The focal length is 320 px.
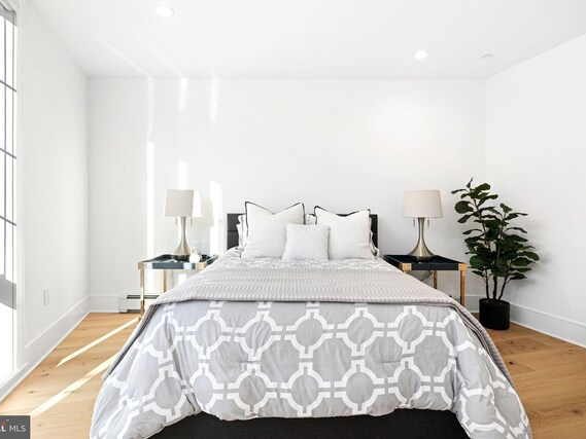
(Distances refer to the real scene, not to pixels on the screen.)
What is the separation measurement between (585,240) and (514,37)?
1799 mm

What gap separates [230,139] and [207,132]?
0.26 m

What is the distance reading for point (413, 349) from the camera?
4.72ft

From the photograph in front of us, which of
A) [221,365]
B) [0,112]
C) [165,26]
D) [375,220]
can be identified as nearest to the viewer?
[221,365]

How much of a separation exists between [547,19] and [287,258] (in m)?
2.70

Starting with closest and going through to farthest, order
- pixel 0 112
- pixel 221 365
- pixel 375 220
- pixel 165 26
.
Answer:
pixel 221 365, pixel 0 112, pixel 165 26, pixel 375 220

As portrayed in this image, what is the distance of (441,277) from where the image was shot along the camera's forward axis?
359cm

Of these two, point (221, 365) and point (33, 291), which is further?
point (33, 291)

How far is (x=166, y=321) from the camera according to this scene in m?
1.46

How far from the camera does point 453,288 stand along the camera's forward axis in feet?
11.8

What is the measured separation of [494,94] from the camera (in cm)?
345

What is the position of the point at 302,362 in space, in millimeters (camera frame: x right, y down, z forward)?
(39, 622, 1397)

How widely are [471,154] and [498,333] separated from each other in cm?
187

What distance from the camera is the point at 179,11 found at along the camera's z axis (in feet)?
7.62

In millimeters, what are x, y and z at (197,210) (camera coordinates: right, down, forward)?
(-977, -95, 3253)

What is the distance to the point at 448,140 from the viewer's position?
3.57 meters

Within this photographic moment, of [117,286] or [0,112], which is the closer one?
[0,112]

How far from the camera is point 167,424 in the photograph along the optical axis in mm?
1285

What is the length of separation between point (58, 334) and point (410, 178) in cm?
367

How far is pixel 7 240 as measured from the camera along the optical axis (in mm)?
2062

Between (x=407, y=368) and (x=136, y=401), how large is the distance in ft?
3.75

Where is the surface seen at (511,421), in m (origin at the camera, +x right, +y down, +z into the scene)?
(0.91, 0.84, 1.36)
